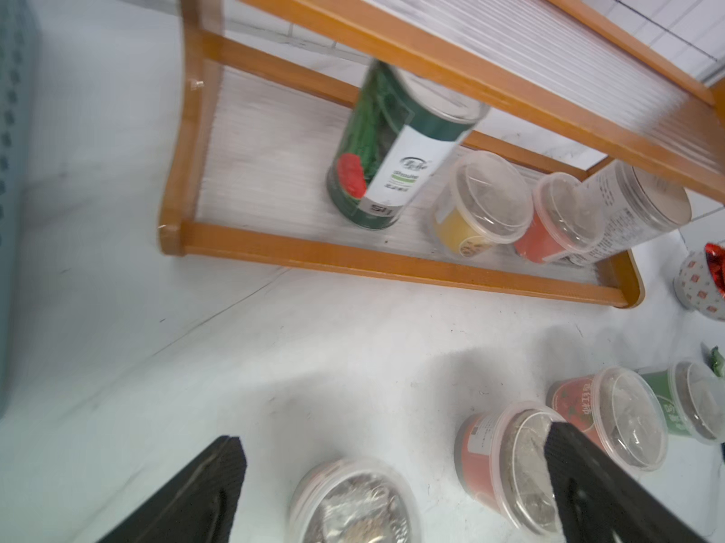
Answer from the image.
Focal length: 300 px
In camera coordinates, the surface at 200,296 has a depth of 21.3 centimetres.
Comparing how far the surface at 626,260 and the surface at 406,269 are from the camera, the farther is the surface at 626,260.
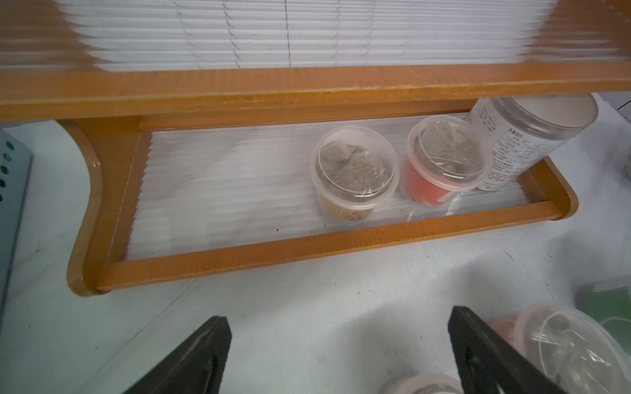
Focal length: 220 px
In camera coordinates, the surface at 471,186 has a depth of 19.5 centimetres.
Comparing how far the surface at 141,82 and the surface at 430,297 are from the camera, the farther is the surface at 430,297.
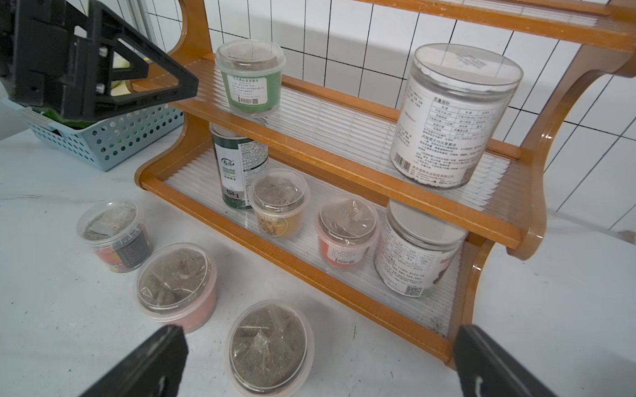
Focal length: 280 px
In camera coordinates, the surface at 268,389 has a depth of 23.7 centimetres.
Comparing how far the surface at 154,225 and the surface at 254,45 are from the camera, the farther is the surface at 154,225.
